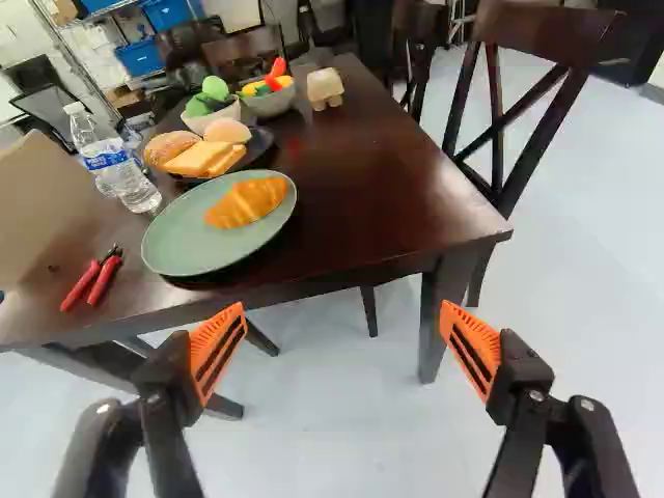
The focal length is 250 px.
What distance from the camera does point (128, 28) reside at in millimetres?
2844

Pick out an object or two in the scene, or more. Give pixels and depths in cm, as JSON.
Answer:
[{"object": "dark desk", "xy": [374, 175], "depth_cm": 41.6}, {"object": "green plate", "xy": [172, 240], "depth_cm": 38.0}, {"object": "croissant", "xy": [249, 202], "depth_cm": 36.5}]

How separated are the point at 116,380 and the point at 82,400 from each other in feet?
2.58

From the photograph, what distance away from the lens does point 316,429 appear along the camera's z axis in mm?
760

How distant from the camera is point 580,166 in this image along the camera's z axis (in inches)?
52.43

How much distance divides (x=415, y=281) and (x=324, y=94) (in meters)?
0.77

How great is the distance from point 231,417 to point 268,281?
2.365ft

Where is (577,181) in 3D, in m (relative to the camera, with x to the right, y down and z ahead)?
(1.228, -0.406, 1.264)

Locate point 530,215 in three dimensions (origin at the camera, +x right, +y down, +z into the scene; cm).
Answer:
(90.0, -20.8, 117.3)

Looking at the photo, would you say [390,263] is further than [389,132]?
No

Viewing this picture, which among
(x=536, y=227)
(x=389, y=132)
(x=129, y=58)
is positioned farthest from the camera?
(x=129, y=58)

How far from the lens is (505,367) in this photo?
110mm

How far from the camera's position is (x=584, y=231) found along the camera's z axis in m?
1.05

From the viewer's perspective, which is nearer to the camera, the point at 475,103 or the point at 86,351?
the point at 86,351

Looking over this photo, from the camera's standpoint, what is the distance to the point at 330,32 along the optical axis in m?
2.80

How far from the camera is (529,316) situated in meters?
0.87

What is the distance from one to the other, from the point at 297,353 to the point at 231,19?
12.122ft

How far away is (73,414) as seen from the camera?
89.2 centimetres
